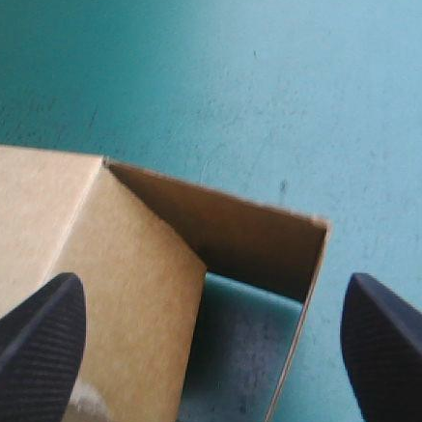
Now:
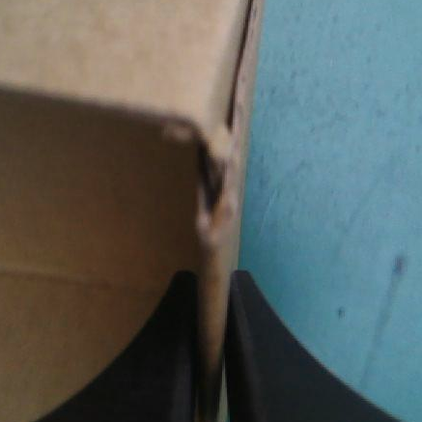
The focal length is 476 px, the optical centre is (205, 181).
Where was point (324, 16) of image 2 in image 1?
[222, 73]
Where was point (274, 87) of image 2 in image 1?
[200, 109]
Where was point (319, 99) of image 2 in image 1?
[225, 111]
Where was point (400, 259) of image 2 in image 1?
[283, 183]
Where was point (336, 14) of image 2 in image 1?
[228, 71]
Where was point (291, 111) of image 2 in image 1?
[210, 119]
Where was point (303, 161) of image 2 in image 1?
[221, 143]
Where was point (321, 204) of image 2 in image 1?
[234, 163]
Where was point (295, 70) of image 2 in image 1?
[210, 100]
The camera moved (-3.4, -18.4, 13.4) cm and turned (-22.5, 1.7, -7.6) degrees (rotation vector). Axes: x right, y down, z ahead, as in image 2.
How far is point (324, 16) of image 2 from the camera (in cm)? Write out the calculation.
In image 1: (222, 73)
Lens distortion: small
Corrected for the turn = (222, 73) rotated by (22.5, -1.7, 7.6) degrees = (241, -152)
Shift in y = -152 - 16 = -168 px
Pixels from centre = -152 - 181 = -333 px
Depth = (focal length · move down - pixels from centre · move ahead) / shift = (476 · (-18.4) - (-333) · 13.4) / (-168) = (-8758.4 - (-4462.2)) / (-168) = -4296.2 / (-168) = 25.6 cm
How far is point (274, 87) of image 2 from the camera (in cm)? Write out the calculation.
In image 1: (200, 109)
Lens distortion: small
Corrected for the turn = (200, 109) rotated by (22.5, -1.7, 7.6) degrees = (209, -107)
Shift in y = -107 - 87 = -194 px
Pixels from centre = -107 - 181 = -288 px
Depth = (focal length · move down - pixels from centre · move ahead) / shift = (476 · (-18.4) - (-288) · 13.4) / (-194) = (-8758.4 - (-3859.2)) / (-194) = -4899.2 / (-194) = 25.3 cm
